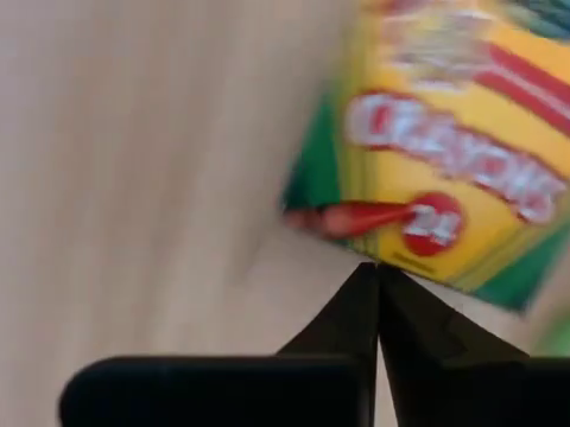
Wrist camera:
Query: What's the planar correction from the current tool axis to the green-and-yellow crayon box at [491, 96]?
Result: Move 2.9 cm to the right and 5.1 cm up.
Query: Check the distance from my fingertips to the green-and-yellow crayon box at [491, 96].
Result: It measures 5.9 cm.
